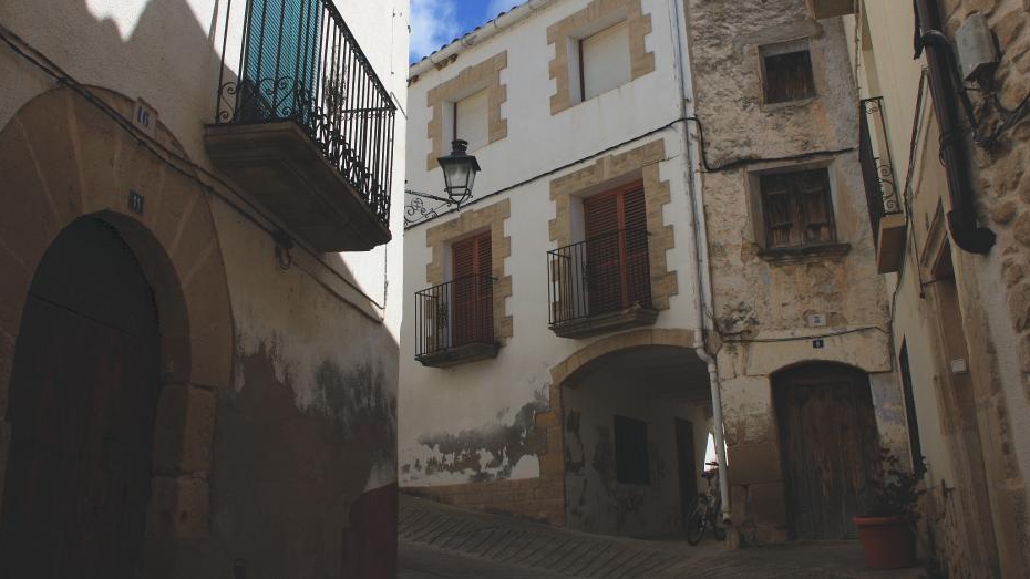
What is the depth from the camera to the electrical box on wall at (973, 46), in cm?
414.8
